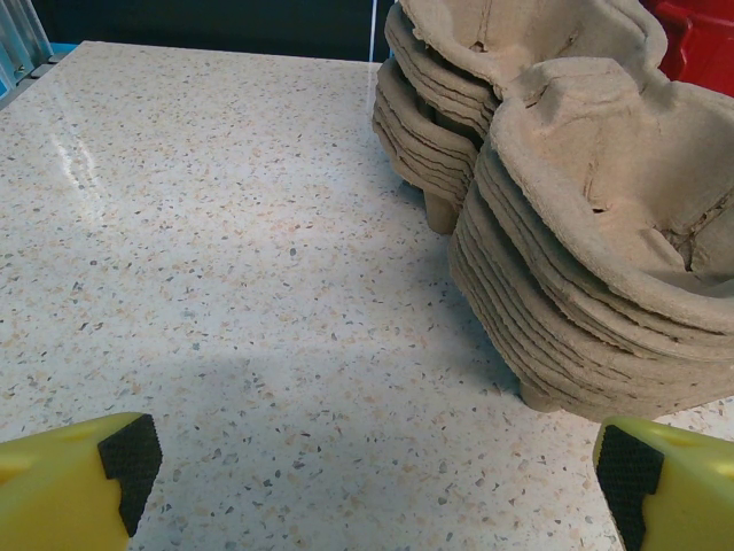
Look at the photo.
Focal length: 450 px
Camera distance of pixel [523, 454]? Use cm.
About 17.1 centimetres.
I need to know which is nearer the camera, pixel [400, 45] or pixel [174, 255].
Pixel [400, 45].
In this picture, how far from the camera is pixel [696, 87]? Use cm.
About 16.5 centimetres.
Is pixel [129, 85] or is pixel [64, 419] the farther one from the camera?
Pixel [129, 85].
